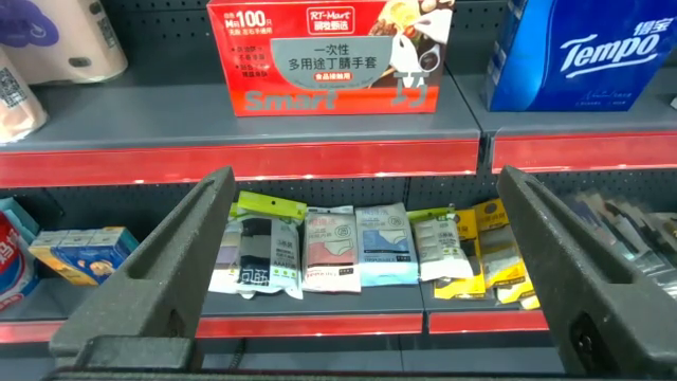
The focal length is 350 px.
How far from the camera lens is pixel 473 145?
382 millimetres

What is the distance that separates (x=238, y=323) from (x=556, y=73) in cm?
67.3

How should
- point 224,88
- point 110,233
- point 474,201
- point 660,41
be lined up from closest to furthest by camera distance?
1. point 660,41
2. point 224,88
3. point 110,233
4. point 474,201

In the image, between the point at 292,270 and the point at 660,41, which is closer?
the point at 660,41

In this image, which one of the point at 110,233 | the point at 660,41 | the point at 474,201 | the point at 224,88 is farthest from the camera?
the point at 474,201

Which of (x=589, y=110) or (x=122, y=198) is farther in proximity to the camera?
(x=122, y=198)

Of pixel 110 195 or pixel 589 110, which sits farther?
pixel 110 195

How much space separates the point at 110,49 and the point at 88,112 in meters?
0.118

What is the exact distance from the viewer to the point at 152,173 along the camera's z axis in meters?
0.386

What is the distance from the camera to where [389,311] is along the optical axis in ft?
2.269

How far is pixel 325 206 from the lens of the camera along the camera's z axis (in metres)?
0.859

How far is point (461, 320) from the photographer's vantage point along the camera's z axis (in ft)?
2.330

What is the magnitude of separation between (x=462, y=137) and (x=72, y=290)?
83.8 centimetres

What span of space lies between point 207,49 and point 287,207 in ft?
1.262

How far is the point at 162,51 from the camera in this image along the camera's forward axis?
55.9 centimetres

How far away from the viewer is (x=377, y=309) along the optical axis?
693mm

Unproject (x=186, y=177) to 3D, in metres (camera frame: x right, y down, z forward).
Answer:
(-0.172, -0.015, 0.387)

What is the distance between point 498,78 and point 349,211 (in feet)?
1.668

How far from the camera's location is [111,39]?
486 mm

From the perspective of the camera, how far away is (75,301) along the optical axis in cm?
70.7

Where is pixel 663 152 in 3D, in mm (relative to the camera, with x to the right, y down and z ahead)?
(379, -44, 398)

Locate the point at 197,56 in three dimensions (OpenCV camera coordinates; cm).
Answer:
(-22.6, -21.3, 54.4)

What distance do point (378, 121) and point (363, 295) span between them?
16.96 inches
